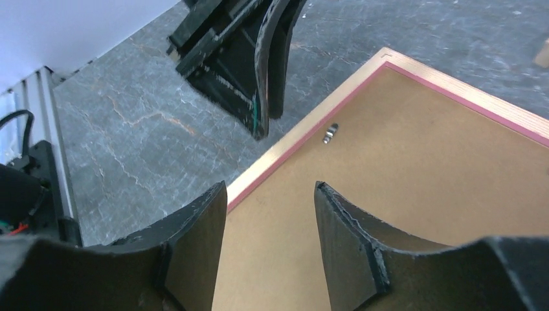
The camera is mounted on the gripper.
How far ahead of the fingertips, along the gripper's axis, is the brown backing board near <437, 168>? 5.3 cm more.
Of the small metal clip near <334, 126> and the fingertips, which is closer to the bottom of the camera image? The fingertips are closer to the bottom edge than the small metal clip near <334, 126>.
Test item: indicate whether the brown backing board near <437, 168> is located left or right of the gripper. Right!
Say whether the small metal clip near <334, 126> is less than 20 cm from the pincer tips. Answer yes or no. Yes.
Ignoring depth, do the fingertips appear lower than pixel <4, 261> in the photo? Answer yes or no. No.
